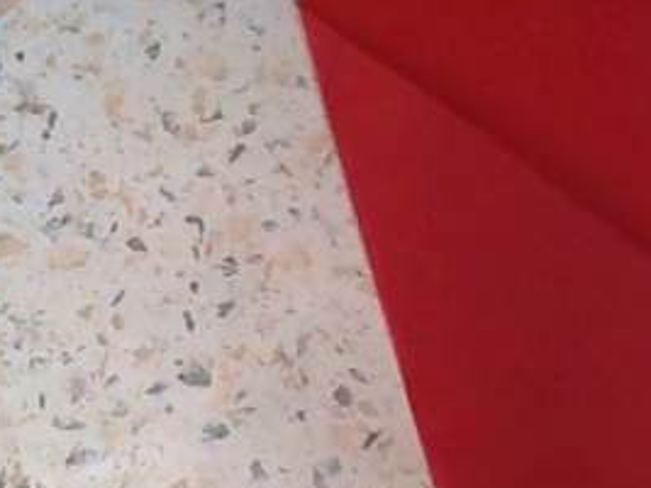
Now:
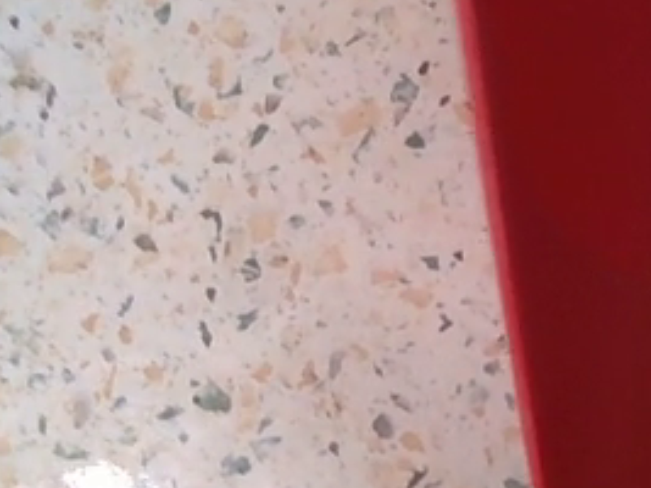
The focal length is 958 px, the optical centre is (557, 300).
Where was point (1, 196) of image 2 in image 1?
[6, 204]
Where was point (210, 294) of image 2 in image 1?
[194, 286]
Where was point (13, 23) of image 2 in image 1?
[18, 56]
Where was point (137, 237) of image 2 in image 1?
[129, 240]
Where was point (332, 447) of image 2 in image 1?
[300, 414]
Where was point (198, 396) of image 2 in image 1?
[182, 373]
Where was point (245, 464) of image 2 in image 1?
[223, 430]
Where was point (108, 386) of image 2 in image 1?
[102, 367]
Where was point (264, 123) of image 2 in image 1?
[241, 143]
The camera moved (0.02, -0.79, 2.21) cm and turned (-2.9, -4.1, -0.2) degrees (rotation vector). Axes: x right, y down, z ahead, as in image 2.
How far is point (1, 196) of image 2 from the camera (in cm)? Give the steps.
In image 1: (6, 204)
Lens distortion: small
Without the rotation = (6, 204) rotated by (2.9, 4.1, 0.2) degrees = (91, 157)
Disparity in x = 91 − 1 = 90 px
Pixels from centre = 91 − 557 = -466 px
Depth = (focal length × move right − pixels from centre × move ahead) / disparity = (958 × 0.02 − (-466) × 2.21) / 90 = (19.16 − (-1029.86)) / 90 = 1049.02 / 90 = 11.7 cm
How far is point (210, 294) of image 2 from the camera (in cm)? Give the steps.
In image 1: (194, 286)
Lens distortion: small
Without the rotation = (194, 286) rotated by (2.9, 4.1, 0.2) degrees = (270, 237)
Disparity in x = 270 − 210 = 60 px
Pixels from centre = 270 − 557 = -287 px
Depth = (focal length × move right − pixels from centre × move ahead) / disparity = (958 × 0.02 − (-287) × 2.21) / 60 = (19.16 − (-634.27)) / 60 = 653.43 / 60 = 10.9 cm
